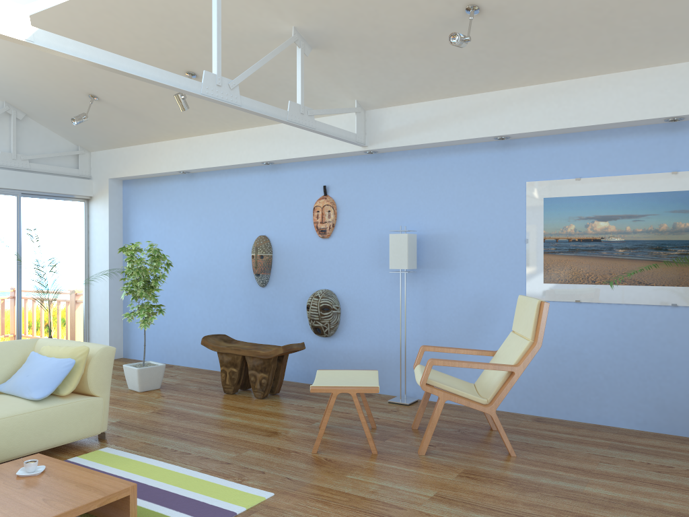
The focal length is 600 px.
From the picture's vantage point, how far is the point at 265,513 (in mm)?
2933

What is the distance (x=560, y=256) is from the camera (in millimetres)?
4594

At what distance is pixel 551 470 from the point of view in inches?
138

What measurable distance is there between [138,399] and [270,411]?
1.29 meters

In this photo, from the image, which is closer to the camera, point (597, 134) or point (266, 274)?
point (597, 134)

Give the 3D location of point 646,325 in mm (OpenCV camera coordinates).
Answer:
(2172, 481, 4285)

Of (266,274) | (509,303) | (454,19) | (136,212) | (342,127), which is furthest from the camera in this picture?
(136,212)

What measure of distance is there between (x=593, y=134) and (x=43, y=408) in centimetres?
423

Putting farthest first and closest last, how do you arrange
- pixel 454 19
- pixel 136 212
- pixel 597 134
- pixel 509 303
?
pixel 136 212 > pixel 509 303 > pixel 597 134 > pixel 454 19

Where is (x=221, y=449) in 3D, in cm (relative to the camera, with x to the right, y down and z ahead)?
(-80, 125, 390)

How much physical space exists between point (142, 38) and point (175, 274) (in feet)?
9.27

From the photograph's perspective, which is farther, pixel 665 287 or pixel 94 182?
pixel 94 182

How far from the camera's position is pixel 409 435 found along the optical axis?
4.19 m

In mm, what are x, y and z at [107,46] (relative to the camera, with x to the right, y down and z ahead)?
(-2032, -1824, 5127)

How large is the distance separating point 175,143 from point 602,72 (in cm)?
440

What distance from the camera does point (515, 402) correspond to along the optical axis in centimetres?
480

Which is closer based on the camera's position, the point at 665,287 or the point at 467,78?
the point at 665,287

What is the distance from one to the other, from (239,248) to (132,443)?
2.73 metres

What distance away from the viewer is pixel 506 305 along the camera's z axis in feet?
15.8

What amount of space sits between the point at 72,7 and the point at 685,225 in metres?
4.88

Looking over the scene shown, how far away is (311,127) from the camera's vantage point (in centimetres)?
460

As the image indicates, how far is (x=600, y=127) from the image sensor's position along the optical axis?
4367mm

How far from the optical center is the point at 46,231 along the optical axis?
7009 mm
